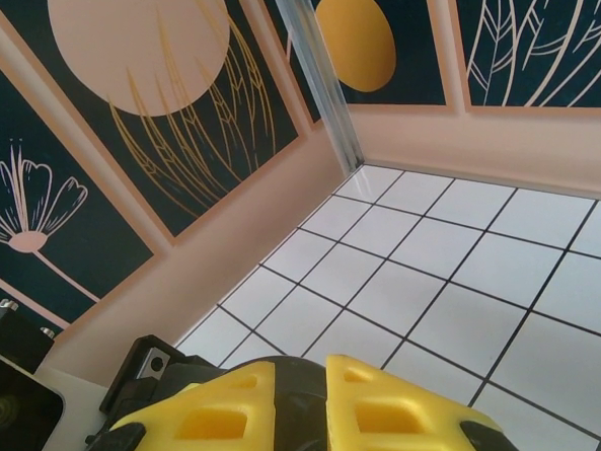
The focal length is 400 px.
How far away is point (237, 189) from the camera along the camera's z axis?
2.364 ft

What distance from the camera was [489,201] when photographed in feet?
1.976

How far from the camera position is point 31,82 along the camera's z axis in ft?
1.615

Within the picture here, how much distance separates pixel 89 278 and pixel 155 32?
1.221 ft

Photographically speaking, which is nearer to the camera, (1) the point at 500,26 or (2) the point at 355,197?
(1) the point at 500,26

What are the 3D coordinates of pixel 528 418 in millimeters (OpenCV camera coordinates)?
(212, 179, 369)

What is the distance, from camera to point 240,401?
69mm

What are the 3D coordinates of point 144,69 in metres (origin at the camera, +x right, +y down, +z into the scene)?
(-0.226, -0.226, 0.576)

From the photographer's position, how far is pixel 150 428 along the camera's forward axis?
0.202 feet

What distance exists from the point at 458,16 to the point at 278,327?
0.489 metres

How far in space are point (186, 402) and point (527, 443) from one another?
0.398 metres

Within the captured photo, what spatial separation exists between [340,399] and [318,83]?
75.8 cm

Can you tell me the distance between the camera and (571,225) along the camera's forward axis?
512 millimetres

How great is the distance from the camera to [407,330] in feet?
1.604

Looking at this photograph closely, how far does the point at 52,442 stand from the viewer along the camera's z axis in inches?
5.00

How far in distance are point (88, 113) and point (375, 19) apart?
44.6 cm

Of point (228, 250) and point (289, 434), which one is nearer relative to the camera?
point (289, 434)

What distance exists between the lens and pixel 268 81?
0.711 m

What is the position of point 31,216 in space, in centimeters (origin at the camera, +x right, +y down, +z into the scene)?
(-35.9, -1.2, 52.3)

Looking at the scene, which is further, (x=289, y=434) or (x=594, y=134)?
(x=594, y=134)

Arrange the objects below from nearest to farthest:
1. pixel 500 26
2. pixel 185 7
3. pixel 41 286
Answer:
1. pixel 500 26
2. pixel 41 286
3. pixel 185 7

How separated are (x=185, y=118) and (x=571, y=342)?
585 mm

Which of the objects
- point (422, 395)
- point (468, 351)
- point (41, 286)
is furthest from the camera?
point (41, 286)
